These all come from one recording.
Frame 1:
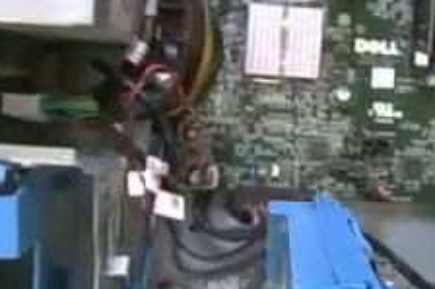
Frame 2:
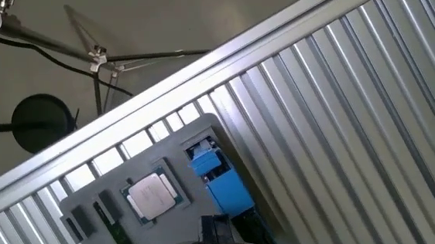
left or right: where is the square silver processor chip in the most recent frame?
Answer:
left
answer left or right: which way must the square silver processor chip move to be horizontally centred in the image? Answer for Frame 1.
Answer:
left
